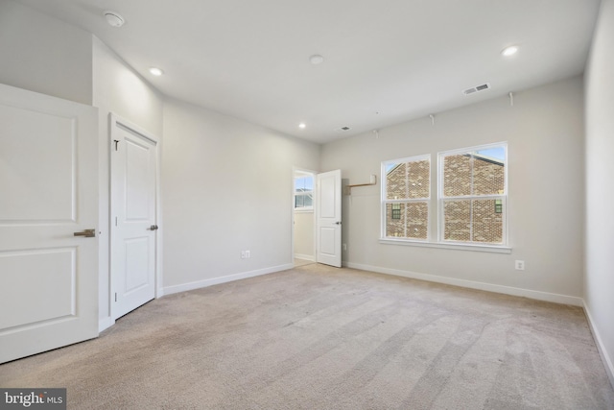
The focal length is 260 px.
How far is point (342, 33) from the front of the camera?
7.81 feet

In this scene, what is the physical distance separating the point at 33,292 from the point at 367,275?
4.30m

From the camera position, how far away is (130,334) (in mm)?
2379

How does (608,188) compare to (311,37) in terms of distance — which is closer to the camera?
(608,188)

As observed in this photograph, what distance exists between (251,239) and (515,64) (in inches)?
172

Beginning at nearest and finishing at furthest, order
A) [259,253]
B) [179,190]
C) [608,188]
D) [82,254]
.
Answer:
[608,188], [82,254], [179,190], [259,253]

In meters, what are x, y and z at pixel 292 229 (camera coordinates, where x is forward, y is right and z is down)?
(5.33, -0.31, 0.52)

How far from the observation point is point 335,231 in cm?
551

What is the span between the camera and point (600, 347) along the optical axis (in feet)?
6.78

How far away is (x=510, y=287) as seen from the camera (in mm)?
3570

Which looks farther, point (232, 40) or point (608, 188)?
point (232, 40)

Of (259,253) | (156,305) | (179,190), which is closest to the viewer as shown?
(156,305)

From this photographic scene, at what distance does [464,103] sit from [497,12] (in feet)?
6.36

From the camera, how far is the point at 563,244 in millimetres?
3223

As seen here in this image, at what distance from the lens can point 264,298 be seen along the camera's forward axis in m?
3.42

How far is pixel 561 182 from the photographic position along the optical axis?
3.24 meters

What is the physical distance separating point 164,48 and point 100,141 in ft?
3.71

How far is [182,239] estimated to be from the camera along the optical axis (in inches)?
147

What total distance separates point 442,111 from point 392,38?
7.42 feet

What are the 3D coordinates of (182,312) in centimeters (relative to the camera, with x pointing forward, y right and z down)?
(293, -142, 123)

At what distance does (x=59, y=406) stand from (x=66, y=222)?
135cm

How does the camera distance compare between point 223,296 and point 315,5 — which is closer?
point 315,5

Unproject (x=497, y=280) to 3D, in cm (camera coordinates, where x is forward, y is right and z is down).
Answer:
(368, 274, 109)
